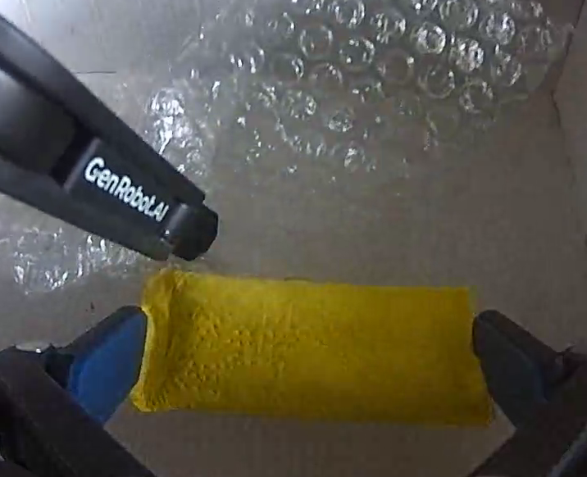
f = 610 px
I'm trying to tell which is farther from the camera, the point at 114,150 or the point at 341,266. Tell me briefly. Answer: The point at 341,266, by depth.
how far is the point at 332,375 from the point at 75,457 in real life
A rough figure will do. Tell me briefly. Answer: My estimate is 0.07 m.
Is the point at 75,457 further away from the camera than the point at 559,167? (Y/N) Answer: N
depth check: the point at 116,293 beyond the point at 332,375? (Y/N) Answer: Y
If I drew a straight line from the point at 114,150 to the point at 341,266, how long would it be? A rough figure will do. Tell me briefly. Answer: Around 0.13 m.
